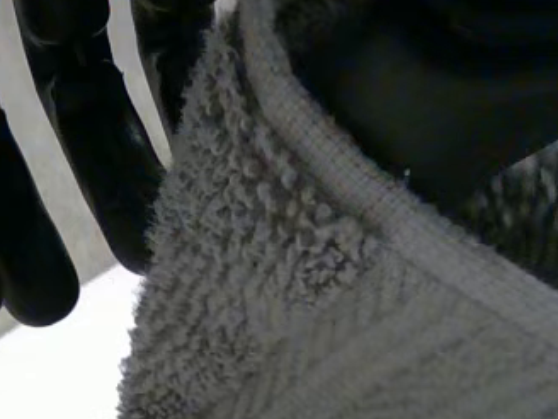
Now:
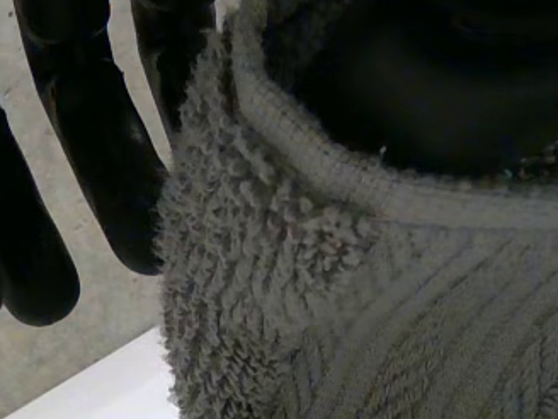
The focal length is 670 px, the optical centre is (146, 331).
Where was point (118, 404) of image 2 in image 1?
out of view
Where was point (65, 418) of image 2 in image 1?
out of view
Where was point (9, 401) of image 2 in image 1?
out of view
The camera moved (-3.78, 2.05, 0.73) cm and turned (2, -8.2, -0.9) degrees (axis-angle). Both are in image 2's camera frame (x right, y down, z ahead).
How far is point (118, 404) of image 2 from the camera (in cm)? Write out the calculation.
Match in image 1: out of view, so can't triangulate
Estimated depth ≈ 50.4 cm
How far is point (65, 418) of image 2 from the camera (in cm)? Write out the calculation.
Match in image 1: out of view, so can't triangulate
Estimated depth ≈ 54.1 cm
